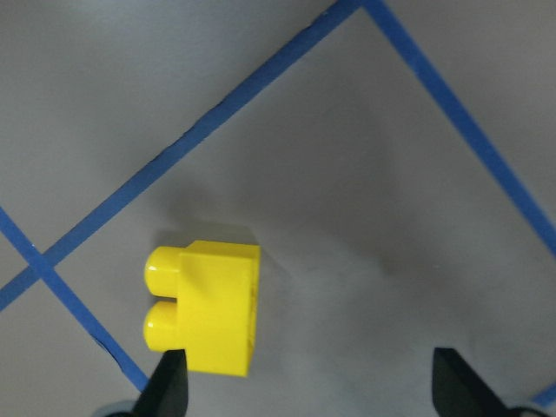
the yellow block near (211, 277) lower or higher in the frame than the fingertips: higher
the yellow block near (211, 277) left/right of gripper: left
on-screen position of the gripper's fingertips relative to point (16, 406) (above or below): above
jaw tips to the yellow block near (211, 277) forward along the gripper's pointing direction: 1 in
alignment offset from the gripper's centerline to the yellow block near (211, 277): left by 2 in, then up by 1 in
